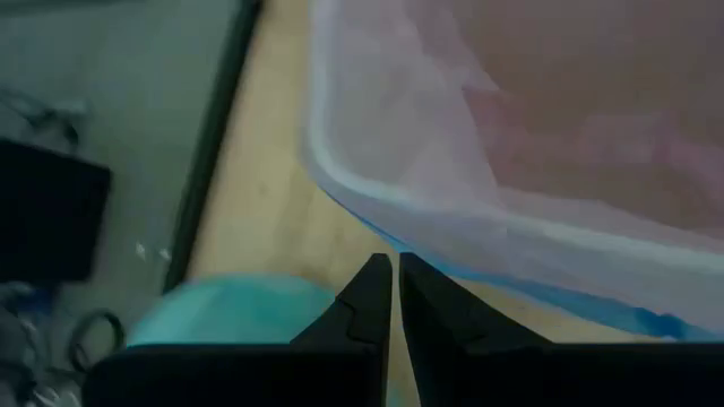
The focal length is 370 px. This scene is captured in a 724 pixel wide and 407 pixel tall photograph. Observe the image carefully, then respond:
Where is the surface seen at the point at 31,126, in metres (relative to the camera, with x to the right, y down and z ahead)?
(-1.996, -0.483, 2.169)

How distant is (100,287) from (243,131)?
5.926ft

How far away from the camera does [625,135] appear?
334 mm

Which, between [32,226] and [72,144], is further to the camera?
[72,144]

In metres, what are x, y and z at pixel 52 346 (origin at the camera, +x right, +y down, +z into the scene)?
(-1.596, 0.717, 1.854)

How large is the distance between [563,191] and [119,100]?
2419 millimetres

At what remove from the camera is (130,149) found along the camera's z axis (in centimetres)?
194.7

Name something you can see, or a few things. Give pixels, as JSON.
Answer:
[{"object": "blue rim band", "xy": [543, 296]}]

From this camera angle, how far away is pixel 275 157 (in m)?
0.502

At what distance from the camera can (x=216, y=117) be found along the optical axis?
1.783 feet

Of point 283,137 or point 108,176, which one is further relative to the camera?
point 108,176

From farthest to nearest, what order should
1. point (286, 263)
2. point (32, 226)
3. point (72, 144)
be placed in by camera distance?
point (72, 144)
point (32, 226)
point (286, 263)

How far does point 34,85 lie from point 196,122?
4.925 ft

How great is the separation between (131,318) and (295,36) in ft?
5.656

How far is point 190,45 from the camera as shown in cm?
195.0

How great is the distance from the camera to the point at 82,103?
85.83 inches

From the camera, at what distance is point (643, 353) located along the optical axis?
0.035m

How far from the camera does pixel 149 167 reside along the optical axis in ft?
6.129
